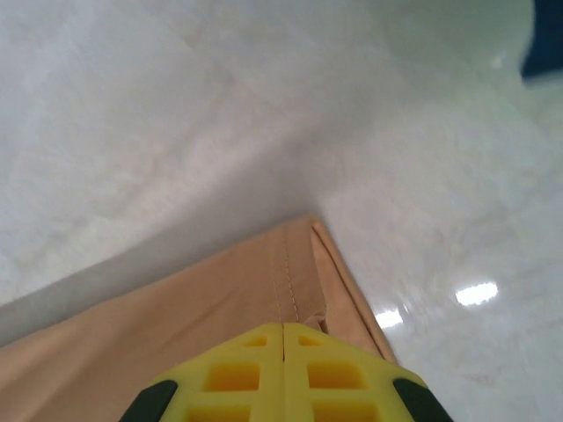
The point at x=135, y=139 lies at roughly 157 millimeters from the camera.
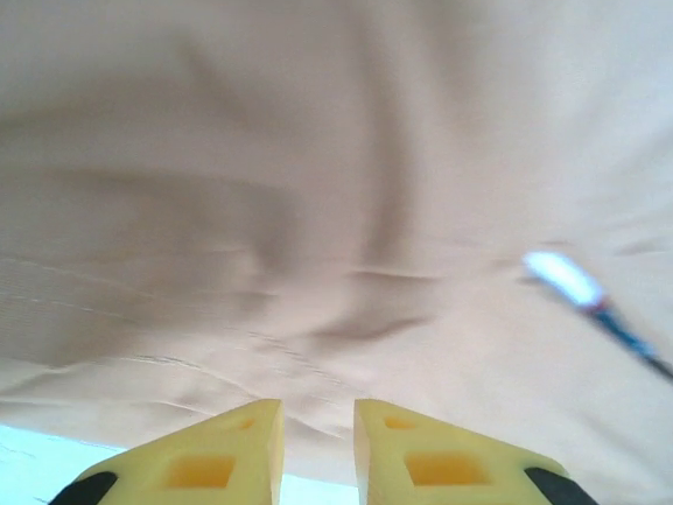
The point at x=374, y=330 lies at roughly 146 millimeters from the camera.
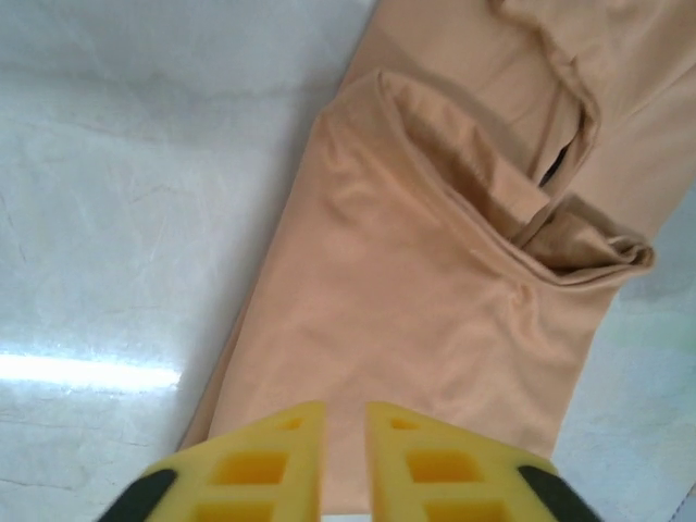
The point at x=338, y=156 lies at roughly 148 millimeters from the camera.
